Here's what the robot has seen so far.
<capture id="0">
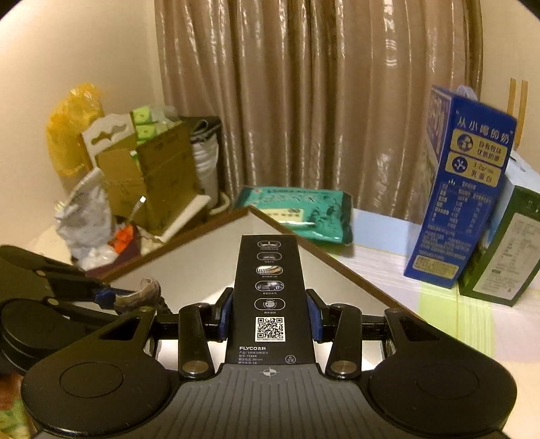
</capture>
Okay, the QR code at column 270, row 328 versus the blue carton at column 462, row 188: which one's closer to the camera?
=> The QR code
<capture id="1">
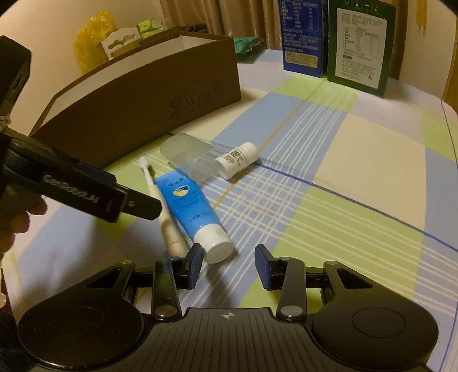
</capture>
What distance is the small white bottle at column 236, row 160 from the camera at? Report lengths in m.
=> Approx. 0.229 m
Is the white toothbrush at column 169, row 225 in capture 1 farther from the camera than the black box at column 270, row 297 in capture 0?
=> Yes
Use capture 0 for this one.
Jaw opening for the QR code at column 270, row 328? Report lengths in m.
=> Approx. 0.013 m
